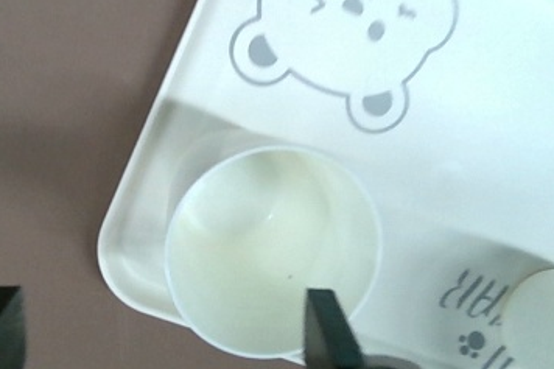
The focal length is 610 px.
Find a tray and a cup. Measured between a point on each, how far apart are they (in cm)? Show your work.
Tray: pixel (509, 112), depth: about 30.2 cm
Cup: pixel (274, 221), depth: about 28.5 cm
Offset in the image plane: about 13.1 cm
Depth offset = 30.2 - 28.5 = 1.7 cm
Straight-line distance = sqrt(offset in the image plane^2 + depth offset^2) = sqrt(13.1^2 + 1.7^2) = 13.2 cm
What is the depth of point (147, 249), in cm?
27.7
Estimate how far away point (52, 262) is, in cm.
28.1
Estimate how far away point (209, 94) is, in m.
0.28
